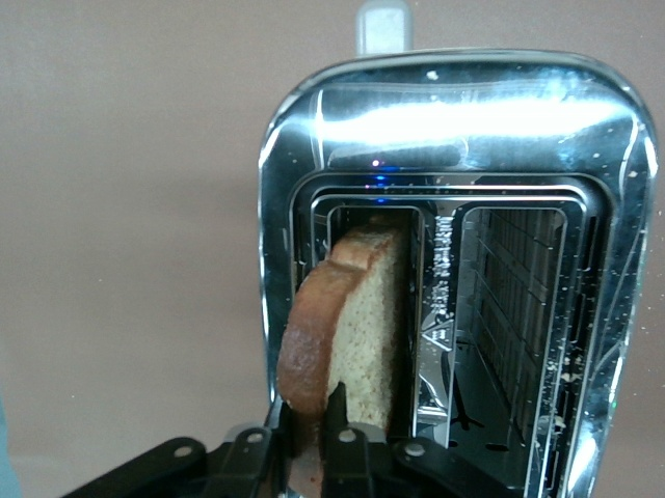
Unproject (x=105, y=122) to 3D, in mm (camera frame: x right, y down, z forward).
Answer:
(-196, -111, 339)

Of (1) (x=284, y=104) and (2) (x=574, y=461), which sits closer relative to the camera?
(1) (x=284, y=104)

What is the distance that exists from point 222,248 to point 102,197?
0.118m

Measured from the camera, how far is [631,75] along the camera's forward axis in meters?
0.288

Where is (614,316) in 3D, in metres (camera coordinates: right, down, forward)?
(0.108, 0.024, 0.154)

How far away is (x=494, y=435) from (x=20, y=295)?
44.5 centimetres

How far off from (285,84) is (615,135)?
0.792ft

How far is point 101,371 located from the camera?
41.5 centimetres

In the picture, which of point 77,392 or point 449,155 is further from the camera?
point 77,392

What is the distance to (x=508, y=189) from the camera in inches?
5.72

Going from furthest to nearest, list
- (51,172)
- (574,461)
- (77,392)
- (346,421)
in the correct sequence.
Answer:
(77,392), (51,172), (574,461), (346,421)

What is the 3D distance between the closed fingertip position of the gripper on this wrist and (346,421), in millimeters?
39

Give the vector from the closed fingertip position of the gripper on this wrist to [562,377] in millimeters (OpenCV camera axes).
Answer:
(104, -11, 0)

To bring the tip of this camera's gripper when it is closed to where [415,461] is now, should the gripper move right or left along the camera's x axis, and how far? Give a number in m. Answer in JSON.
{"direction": "right", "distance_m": 0.031}

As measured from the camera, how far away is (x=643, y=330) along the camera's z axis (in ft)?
1.116

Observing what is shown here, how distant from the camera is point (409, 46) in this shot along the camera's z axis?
187mm

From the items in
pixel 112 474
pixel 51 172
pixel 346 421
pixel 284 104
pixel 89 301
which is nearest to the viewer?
pixel 112 474

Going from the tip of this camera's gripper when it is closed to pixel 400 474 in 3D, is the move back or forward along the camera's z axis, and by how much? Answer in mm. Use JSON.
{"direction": "back", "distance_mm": 56}

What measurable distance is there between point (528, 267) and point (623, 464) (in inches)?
12.93

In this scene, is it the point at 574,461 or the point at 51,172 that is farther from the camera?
the point at 51,172

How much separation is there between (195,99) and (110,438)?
37.5 cm

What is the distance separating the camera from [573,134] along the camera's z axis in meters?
0.138

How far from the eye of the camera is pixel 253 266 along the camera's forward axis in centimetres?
36.2

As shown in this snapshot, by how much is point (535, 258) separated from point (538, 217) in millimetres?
18

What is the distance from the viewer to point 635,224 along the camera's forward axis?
14.4 centimetres

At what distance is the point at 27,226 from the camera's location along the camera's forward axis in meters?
0.376

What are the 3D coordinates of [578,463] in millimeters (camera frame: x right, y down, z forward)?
(106, 91, 174)
